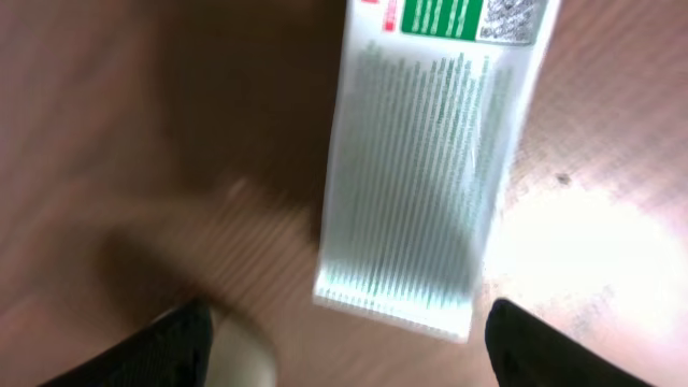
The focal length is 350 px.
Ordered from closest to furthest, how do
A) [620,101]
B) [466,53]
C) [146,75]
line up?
[466,53] < [620,101] < [146,75]

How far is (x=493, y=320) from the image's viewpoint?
91 millimetres

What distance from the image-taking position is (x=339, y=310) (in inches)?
6.18

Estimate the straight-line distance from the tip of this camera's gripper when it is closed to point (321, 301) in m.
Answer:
0.064

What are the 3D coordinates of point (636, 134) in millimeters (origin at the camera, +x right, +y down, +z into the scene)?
(98, -20, 116)

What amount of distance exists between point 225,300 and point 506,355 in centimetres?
12.6

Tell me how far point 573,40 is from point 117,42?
161mm

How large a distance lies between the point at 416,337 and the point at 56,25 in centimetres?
19.4

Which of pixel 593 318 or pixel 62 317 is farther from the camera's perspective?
pixel 62 317

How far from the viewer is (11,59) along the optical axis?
140 mm

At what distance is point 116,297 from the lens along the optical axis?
17.4cm

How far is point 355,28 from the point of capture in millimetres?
99

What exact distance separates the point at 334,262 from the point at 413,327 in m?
0.058

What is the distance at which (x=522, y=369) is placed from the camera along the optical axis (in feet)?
0.257

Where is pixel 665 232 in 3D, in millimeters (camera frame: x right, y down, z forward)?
(115, 14, 125)

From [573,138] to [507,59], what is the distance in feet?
0.160

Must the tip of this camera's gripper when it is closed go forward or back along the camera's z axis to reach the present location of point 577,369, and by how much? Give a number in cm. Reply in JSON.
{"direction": "back", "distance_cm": 3.5}

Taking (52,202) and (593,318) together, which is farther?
(52,202)

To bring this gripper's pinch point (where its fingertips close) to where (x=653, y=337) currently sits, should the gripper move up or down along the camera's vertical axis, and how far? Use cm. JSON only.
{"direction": "down", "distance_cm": 2.4}

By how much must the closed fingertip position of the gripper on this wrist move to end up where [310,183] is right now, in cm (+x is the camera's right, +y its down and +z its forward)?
(-1.4, -3.8, 4.4)

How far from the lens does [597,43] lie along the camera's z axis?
110 millimetres

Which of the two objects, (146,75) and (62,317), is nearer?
(146,75)

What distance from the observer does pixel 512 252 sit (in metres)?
0.136

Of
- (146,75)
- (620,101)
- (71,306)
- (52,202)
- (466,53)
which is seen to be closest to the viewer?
(466,53)

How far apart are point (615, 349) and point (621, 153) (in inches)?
3.33

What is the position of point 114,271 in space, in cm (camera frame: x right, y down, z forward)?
(-11.4, 3.8, 16.9)

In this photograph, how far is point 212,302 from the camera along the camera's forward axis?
16.6 centimetres
